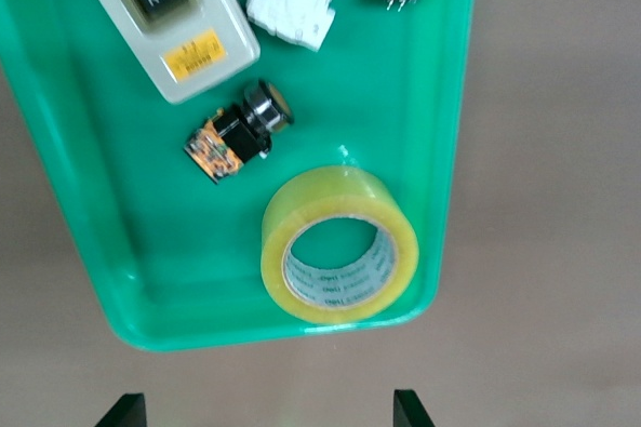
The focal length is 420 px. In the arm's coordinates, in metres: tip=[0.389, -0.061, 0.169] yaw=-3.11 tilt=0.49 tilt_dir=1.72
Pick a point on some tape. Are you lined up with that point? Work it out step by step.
Tape: pixel (351, 293)
Going straight down, the gripper lands at: (269, 223)
Error right in the picture ≈ 0.060 m
Error up in the picture ≈ -0.067 m
Picture right, in the arm's axes = (cos(yaw), sin(yaw)) = (cos(-3.11), sin(-3.11)) = (-1.000, -0.032)
Picture up, in the arm's axes = (-sin(yaw), cos(yaw)) = (0.032, -1.000)
Move = error right × picture right + error up × picture up = 0.060 × (-1.000, -0.032) + (-0.067) × (0.032, -1.000) = (-0.062, 0.065) m
Target = tip + move = (0.389, -0.061) + (-0.062, 0.065) = (0.327, 0.004) m
Length of the move = √((-0.062)² + 0.065²) = 0.090 m
Lined up (within 0.02 m)? 0.090 ≥ 0.02, so no
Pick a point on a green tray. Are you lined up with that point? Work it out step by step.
Green tray: pixel (169, 241)
Going straight down, the gripper lands at: (269, 223)
Error right in the picture ≈ -0.078 m
Error up in the picture ≈ -0.032 m
Picture right, in the arm's axes = (cos(yaw), sin(yaw)) = (cos(-3.11), sin(-3.11)) = (-1.000, -0.032)
Picture up, in the arm's axes = (-sin(yaw), cos(yaw)) = (0.032, -1.000)
Move = error right × picture right + error up × picture up = -0.078 × (-1.000, -0.032) + (-0.032) × (0.032, -1.000) = (0.077, 0.034) m
Target = tip + move = (0.389, -0.061) + (0.077, 0.034) = (0.466, -0.027) m
Length of the move = √(0.077² + 0.034²) = 0.084 m
Lined up (within 0.02 m)? 0.084 ≥ 0.02, so no
